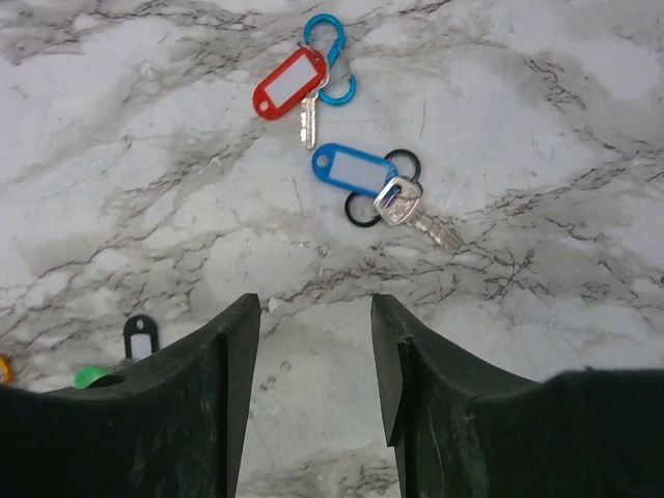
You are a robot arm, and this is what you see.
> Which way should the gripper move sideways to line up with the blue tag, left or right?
right
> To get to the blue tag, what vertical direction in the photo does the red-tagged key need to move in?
down
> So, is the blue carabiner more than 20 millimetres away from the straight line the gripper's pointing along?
yes
